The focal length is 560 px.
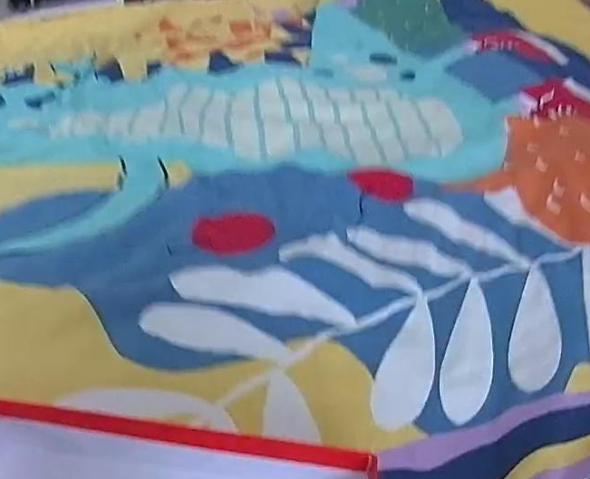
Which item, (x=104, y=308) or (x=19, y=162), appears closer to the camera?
(x=104, y=308)

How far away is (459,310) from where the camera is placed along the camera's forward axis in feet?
1.177

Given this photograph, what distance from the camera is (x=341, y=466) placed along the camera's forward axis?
0.243 metres

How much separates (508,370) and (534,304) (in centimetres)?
6.6

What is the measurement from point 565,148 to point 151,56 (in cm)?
57.2

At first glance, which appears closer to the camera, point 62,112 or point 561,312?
point 561,312

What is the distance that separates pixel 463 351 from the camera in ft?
1.086

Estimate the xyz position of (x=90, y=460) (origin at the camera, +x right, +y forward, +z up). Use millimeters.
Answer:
(-106, 259, -113)

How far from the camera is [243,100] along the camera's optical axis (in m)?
0.624

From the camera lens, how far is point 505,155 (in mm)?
524

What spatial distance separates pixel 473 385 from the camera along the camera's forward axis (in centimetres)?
31.2

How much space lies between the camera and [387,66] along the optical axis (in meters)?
0.765

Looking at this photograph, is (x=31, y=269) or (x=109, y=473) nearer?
(x=109, y=473)

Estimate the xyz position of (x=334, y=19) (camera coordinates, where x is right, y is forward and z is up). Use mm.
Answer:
(76, 896, 375)

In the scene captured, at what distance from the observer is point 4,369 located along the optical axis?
30.7 centimetres

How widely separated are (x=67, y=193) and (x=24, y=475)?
0.281 meters

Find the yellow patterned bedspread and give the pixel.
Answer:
(291, 187)

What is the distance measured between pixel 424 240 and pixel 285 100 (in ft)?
0.902
